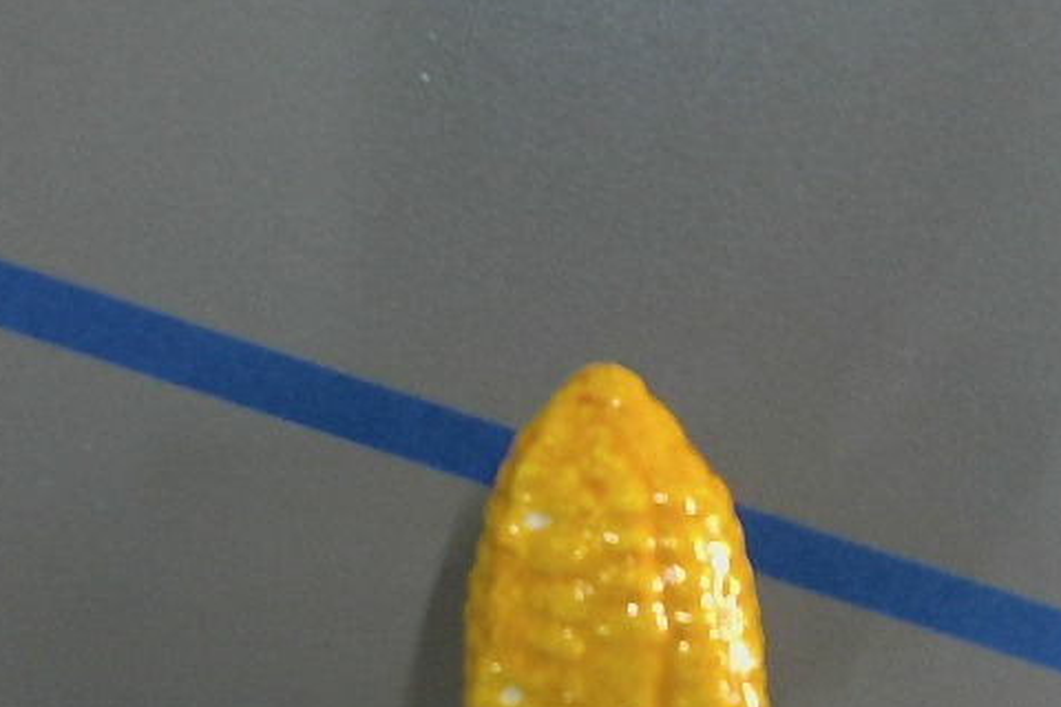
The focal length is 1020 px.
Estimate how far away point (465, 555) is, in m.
0.164
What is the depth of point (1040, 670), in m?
0.172
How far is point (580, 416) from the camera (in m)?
0.134
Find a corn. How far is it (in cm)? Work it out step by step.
Position in the image: (615, 648)
Endpoints: (467, 647), (761, 647)
Size in pixels = 761 - 467 = 294 px
Physical size ≈ 3.6 cm
Distance from the camera = focal length × physical size / size in pixels = 1020 × 3.6 / 294 = 12.5 cm
